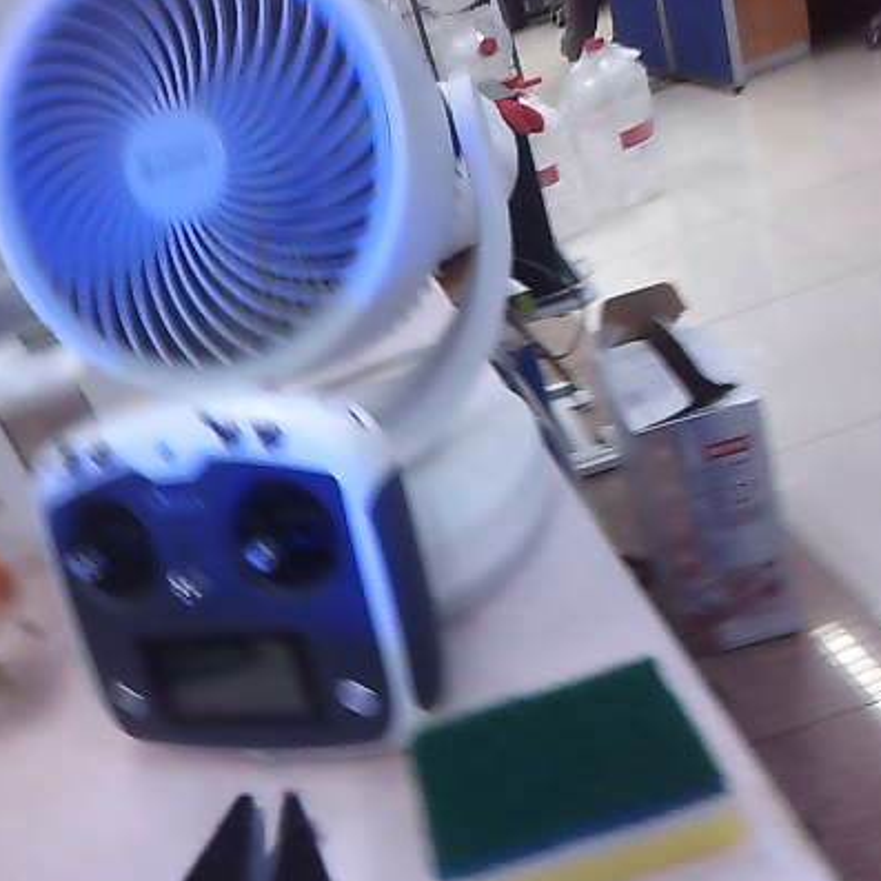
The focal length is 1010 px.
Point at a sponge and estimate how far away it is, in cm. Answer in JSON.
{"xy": [580, 786], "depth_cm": 35.4}
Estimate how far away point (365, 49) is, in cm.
39.7
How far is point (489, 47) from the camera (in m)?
3.424
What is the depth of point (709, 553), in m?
1.337
